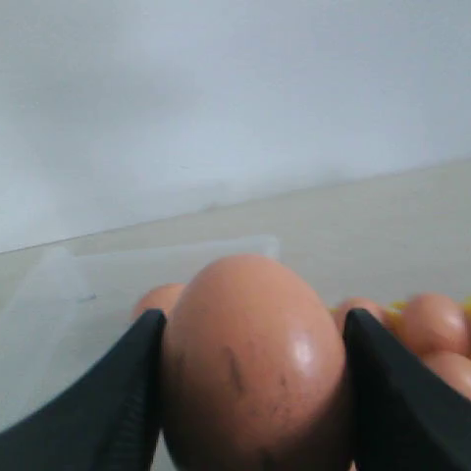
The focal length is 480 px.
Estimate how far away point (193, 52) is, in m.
0.46
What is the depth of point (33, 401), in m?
0.43
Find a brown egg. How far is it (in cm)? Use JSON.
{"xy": [254, 373], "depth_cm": 8.3}
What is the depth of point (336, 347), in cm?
9.6
